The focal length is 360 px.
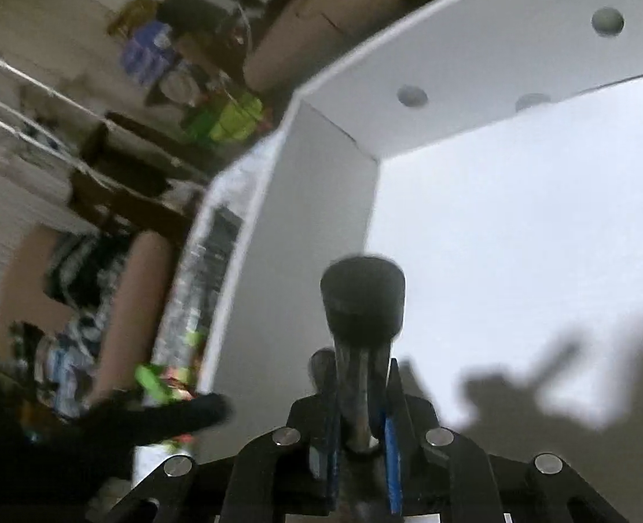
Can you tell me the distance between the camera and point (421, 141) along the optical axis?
27.8cm

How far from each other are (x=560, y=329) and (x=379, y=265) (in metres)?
0.133

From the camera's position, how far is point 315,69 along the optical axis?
3.072 ft

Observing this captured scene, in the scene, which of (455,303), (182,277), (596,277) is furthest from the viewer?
(182,277)

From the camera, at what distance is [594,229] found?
0.490 ft

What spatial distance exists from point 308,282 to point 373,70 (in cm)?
15.9

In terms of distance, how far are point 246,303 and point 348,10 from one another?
0.873 m

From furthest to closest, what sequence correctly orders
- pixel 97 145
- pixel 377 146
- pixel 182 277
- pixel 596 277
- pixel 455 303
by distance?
pixel 97 145
pixel 182 277
pixel 377 146
pixel 455 303
pixel 596 277

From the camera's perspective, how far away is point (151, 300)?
98.5cm

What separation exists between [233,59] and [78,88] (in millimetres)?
1091

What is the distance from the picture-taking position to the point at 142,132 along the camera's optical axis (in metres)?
1.291

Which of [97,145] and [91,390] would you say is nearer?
[91,390]

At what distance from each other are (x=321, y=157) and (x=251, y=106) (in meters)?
1.208

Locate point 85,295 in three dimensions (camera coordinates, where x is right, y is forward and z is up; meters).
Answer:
(-0.822, 1.036, -0.106)

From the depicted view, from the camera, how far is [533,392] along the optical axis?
5.78 inches

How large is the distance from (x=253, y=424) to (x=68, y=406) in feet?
3.543

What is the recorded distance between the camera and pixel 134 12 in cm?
141.5

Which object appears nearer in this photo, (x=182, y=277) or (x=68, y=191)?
(x=182, y=277)

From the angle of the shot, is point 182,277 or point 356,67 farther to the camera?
point 182,277

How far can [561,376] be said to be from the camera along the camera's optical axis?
0.138 meters

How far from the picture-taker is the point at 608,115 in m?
0.156

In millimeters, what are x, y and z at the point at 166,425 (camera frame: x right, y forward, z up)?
(-73, 140, -73)

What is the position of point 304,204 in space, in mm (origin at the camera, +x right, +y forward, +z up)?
(-12, 247, 39)
